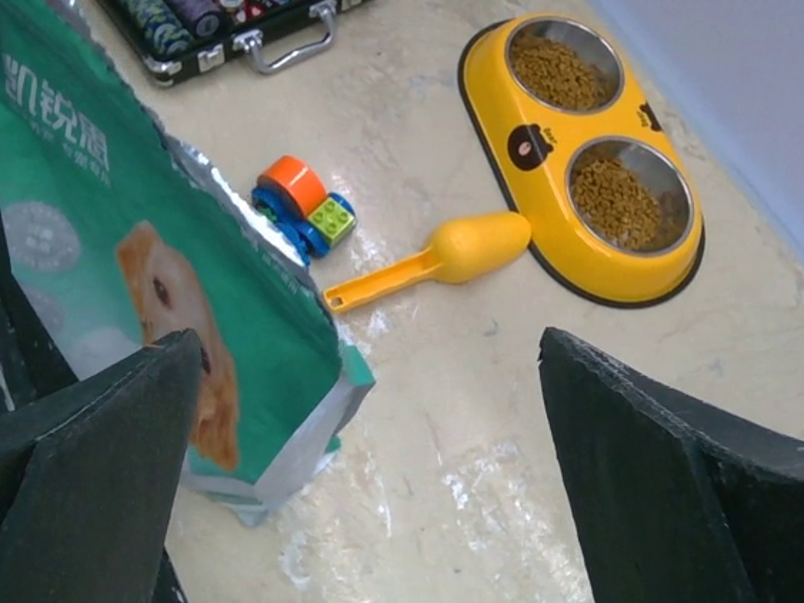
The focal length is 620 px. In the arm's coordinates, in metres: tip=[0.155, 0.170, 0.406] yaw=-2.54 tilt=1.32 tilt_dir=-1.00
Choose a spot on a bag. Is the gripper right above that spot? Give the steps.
Bag: at (96, 223)
Going straight down, the gripper lands at: (297, 538)
Gap right in the picture ~ -0.112 m
Gap up in the picture ~ 0.109 m
Picture right, in the arm's axes = (cos(yaw), sin(yaw)) = (cos(-2.54), sin(-2.54)) = (-0.824, -0.566)
Picture up, in the arm's axes = (-sin(yaw), cos(yaw)) = (0.566, -0.824)
Move = gap right * picture right + gap up * picture up = -0.112 * (-0.824, -0.566) + 0.109 * (0.566, -0.824) = (0.154, -0.026) m
New position = tip + move = (0.155, 0.170) + (0.154, -0.026) = (0.309, 0.144) m
Distance to move = sqrt(0.154**2 + (-0.026)**2) = 0.156 m
Lined up (within 0.02 m)? 0.156 >= 0.02, so no
